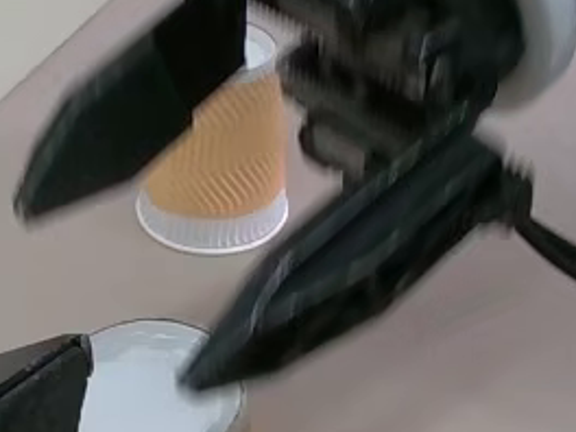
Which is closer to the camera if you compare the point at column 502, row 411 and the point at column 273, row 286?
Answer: The point at column 273, row 286
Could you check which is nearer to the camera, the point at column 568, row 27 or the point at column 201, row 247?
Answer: The point at column 568, row 27
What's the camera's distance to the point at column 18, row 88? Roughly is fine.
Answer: 0.51 m
